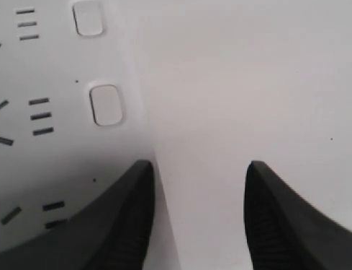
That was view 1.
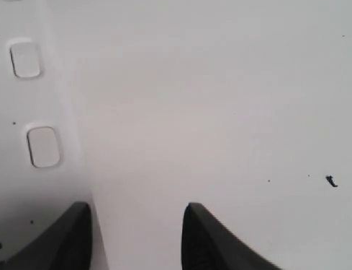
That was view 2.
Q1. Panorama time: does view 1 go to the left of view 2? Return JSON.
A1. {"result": "yes"}

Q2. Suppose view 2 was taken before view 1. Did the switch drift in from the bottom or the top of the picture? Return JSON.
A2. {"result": "the bottom"}

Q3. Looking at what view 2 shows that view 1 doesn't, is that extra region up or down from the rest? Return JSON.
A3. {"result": "up"}

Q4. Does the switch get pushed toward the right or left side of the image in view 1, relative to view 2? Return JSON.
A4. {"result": "right"}

